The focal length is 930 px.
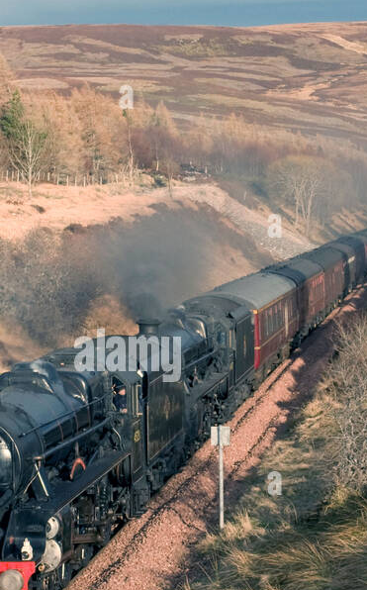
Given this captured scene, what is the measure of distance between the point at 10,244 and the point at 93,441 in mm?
31680

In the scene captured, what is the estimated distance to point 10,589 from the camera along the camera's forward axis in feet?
43.4

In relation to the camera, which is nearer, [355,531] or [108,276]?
[355,531]

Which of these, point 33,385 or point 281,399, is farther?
point 281,399

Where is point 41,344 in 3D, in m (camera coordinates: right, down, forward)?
(-6.34, 2.22, 41.12)

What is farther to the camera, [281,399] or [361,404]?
[281,399]

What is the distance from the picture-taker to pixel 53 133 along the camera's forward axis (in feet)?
265

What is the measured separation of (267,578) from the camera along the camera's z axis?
51.1 feet

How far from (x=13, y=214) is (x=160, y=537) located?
4161cm

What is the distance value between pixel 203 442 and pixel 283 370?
9233 millimetres

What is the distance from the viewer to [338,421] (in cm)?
2067

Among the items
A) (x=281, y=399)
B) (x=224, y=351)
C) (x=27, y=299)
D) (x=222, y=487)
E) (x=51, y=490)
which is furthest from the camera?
(x=27, y=299)

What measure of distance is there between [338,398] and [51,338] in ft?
64.9

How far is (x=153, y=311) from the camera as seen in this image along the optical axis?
40.2 m

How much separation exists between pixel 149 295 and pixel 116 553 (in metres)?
30.1

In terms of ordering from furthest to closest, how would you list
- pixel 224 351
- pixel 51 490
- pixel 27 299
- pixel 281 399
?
pixel 27 299
pixel 281 399
pixel 224 351
pixel 51 490

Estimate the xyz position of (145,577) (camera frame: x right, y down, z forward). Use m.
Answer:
(-0.68, 5.21, 16.74)

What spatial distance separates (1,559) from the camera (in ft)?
44.9

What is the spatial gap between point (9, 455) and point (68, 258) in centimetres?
3548

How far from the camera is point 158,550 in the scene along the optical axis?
17798 millimetres

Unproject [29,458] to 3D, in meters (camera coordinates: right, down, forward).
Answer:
(-2.42, 2.56, 14.32)

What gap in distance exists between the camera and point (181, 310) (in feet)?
82.2

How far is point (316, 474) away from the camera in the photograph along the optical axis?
21.4 metres
